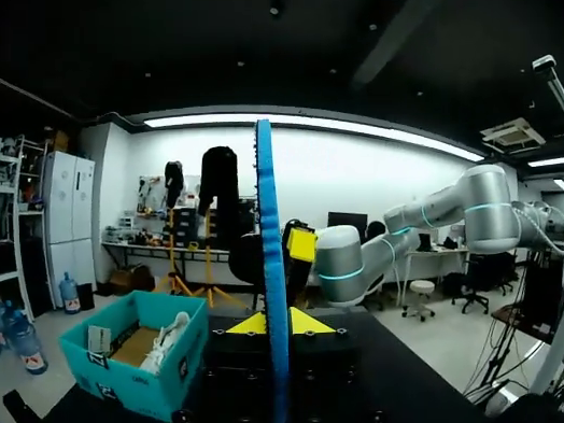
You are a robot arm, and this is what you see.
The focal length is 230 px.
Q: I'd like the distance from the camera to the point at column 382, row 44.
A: Approximately 169.2 centimetres.
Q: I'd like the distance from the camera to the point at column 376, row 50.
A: Approximately 181.1 centimetres.
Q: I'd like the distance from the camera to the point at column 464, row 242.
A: Approximately 314.6 centimetres.
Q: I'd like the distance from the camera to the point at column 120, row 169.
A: Approximately 299.5 centimetres.
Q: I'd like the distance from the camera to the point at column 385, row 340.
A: Approximately 65.6 centimetres.
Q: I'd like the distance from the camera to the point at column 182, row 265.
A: Approximately 319.7 centimetres.
